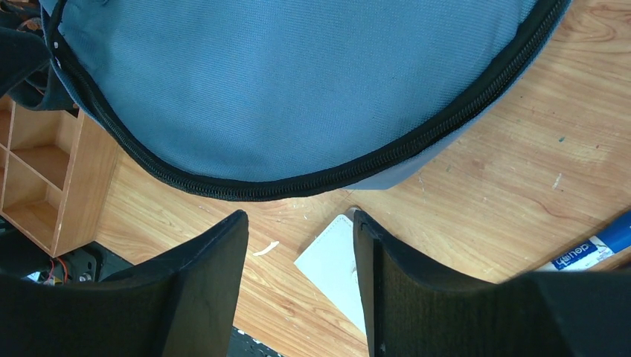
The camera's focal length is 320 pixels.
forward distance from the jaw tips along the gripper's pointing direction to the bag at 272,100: 60 millimetres
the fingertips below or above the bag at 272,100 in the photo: below
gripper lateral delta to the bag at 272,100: left 15 millimetres
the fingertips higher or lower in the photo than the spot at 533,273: higher
